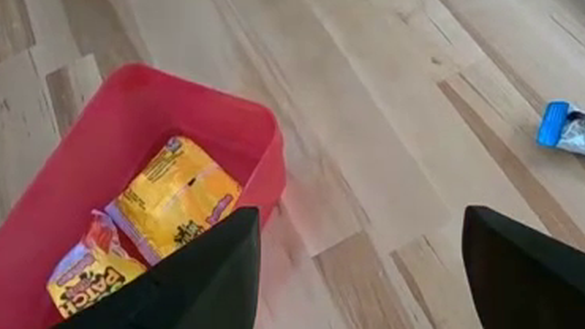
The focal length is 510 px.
What distance separates pixel column 294, row 266 from the camera? Tell me briefly.
Estimated at 325 millimeters.

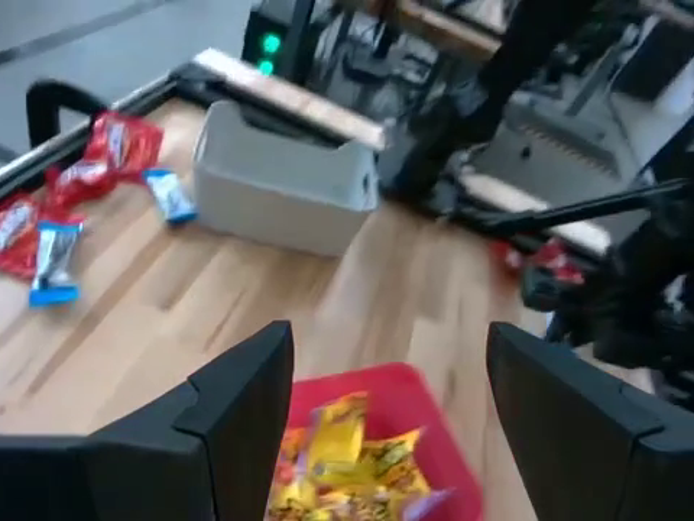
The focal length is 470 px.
What distance separates pixel column 450, row 167 from the camera? Tell me briefly.
Estimated at 715 millimeters.

